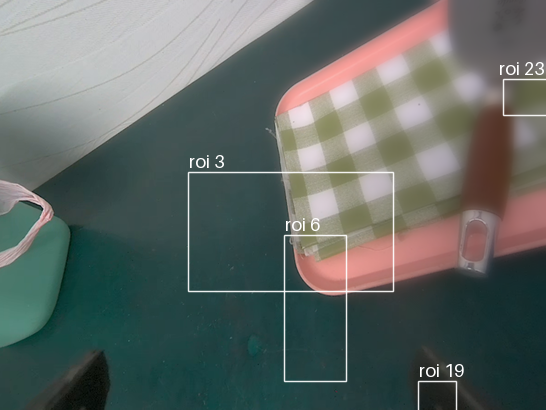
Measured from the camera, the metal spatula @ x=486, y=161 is 20.8 centimeters away.
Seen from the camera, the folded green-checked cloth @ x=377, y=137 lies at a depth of 28.0 centimeters.
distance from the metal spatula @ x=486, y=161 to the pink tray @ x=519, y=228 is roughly 4.4 centimeters
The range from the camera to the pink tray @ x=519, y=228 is 20.4 centimeters.
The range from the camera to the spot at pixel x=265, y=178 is 34.2 centimeters.
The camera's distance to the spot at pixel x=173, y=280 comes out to 35.8 centimeters.
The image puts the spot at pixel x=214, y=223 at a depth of 35.7 centimeters.
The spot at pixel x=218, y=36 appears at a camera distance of 46.1 centimeters.
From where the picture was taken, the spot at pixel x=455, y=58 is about 26.7 centimeters away.
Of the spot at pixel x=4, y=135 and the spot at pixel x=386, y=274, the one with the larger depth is the spot at pixel x=4, y=135.
